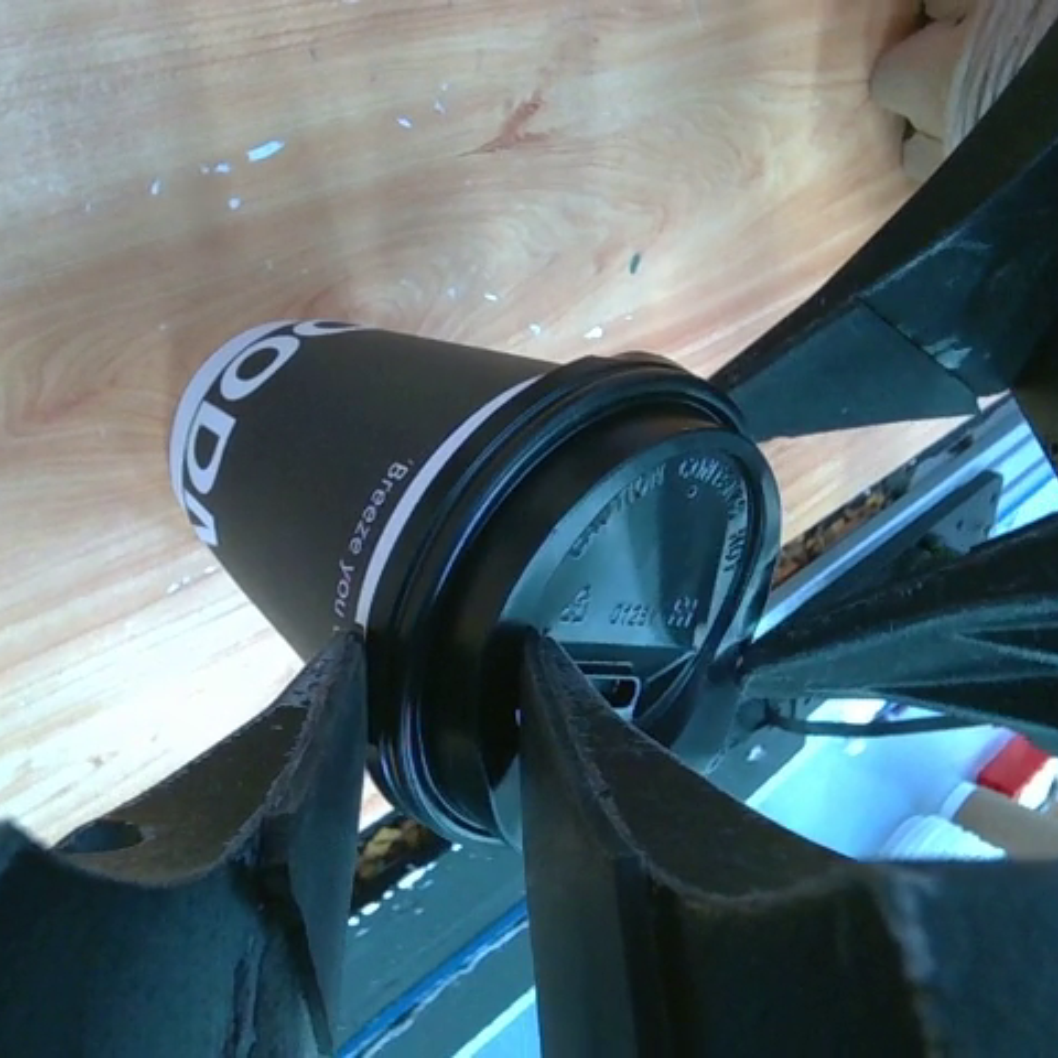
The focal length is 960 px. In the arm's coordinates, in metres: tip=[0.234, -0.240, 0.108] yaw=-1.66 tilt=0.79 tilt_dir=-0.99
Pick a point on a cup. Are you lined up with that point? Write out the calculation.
Cup: at (307, 477)
Where the gripper would land if lowered vertically: (195, 480)
Error right in the image: about -0.003 m
Error up in the image: about 0.018 m
Image right, in the arm's axes = (cos(yaw), sin(yaw)) = (cos(-1.66), sin(-1.66)) = (-0.089, -0.996)
Image up, in the arm's axes = (-sin(yaw), cos(yaw)) = (0.996, -0.089)
Move = error right * image right + error up * image up = -0.003 * (-0.089, -0.996) + 0.018 * (0.996, -0.089) = (0.018, 0.001) m
Goal = tip + move = (0.234, -0.240) + (0.018, 0.001) = (0.252, -0.239) m
Length of the move = sqrt(0.018^2 + 0.001^2) = 0.018 m
Lined up (within 0.02 m)? 0.018 < 0.02, so yes
